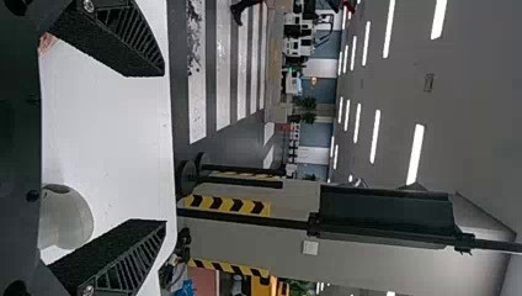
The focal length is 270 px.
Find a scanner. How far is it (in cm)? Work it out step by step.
Pixel: (67, 216)
Edges: (64, 249), (67, 186)
Size in the image = sqrt((67 - 64)**2 + (249 - 186)**2) = 63 px
Real size ~ 7.0 cm
Depth = focal length * real size / size in the image = 270 * 7.0 / 63 = 30.0 cm
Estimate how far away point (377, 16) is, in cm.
692.5
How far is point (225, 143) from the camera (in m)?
3.61
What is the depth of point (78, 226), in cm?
28.0
